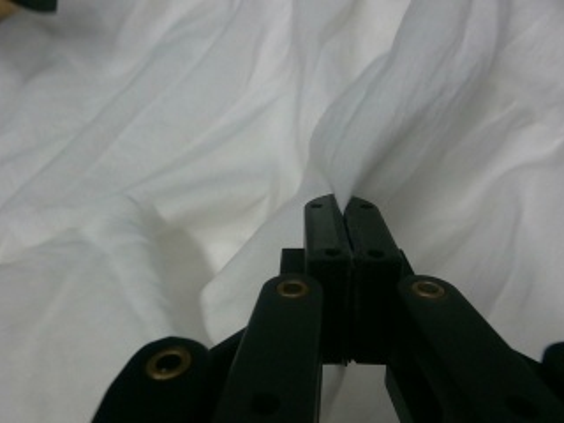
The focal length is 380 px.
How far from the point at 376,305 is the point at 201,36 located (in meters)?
0.26

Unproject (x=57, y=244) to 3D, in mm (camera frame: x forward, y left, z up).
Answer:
(224, 128, -19)

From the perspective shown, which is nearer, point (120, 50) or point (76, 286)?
point (76, 286)

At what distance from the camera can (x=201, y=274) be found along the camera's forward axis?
0.20 metres

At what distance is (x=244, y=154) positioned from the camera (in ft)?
0.74

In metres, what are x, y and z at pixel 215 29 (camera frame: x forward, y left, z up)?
(0.274, 0.047, 0.130)

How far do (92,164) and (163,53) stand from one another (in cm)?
9.4

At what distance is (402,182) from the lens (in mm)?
177

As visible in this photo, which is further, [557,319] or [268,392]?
[557,319]

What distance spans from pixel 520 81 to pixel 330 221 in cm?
17.9

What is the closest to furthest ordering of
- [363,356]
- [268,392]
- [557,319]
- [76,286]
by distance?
[268,392], [363,356], [557,319], [76,286]

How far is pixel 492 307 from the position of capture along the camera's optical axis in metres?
0.15

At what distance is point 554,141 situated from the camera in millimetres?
184

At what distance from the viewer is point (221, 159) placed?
0.23m

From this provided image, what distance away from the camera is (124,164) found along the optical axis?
24.1 cm

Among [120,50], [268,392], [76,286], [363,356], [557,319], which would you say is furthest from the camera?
[120,50]

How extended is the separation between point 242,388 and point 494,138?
189 millimetres

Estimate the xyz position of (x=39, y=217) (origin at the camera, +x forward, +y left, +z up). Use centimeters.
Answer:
(23.1, 14.3, -0.4)

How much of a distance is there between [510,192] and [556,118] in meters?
0.06

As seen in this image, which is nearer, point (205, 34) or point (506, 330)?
point (506, 330)

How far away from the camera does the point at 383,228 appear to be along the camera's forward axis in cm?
9.1

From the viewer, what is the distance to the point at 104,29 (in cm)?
29.6

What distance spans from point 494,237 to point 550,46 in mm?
136
